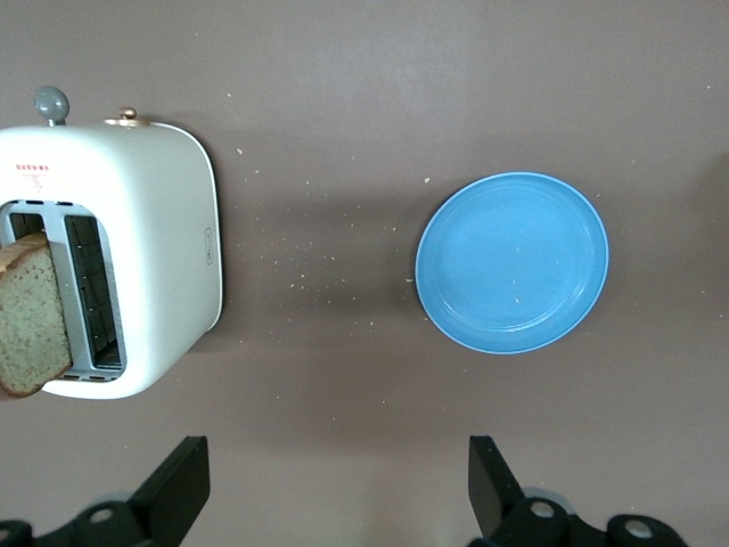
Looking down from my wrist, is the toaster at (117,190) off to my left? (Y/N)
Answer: Y
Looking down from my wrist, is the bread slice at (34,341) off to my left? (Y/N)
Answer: Y
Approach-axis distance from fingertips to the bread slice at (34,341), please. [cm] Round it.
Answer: Roughly 16 centimeters ahead of the tips.
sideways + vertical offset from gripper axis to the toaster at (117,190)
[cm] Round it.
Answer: Go 17 centimeters left and 11 centimeters up.
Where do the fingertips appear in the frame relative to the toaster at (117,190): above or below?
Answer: In the frame, the fingertips are below the toaster at (117,190).
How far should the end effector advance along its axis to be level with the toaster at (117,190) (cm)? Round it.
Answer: Close to 16 centimeters.
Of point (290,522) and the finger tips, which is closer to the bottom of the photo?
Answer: Point (290,522) is closer to the bottom edge than the finger tips.
